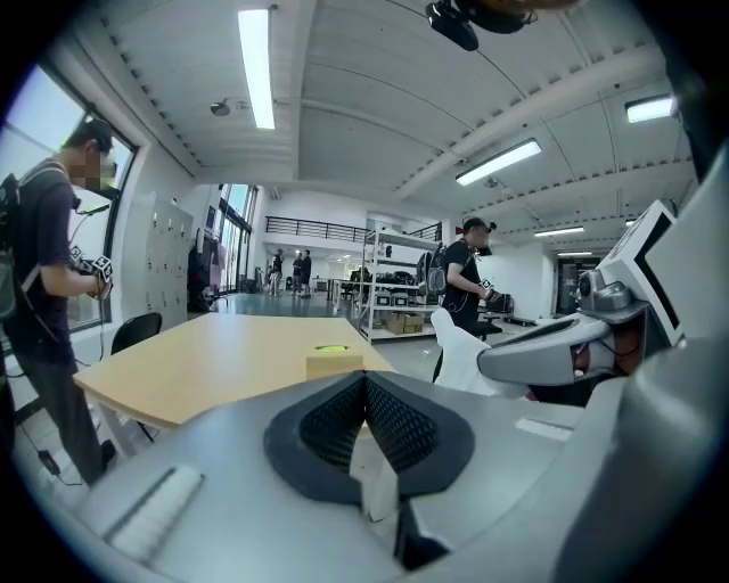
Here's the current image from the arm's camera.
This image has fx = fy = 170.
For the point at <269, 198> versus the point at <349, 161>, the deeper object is the point at <269, 198>.
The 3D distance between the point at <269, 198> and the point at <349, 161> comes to 363 centimeters.
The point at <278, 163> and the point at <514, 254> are 661 centimeters apart.
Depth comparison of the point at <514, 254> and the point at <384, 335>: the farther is the point at <514, 254>.
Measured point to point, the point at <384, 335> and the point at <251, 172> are 345 centimeters apart.
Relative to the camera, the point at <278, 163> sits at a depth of 222 centimeters.
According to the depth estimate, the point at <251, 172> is 218 centimeters from the camera.
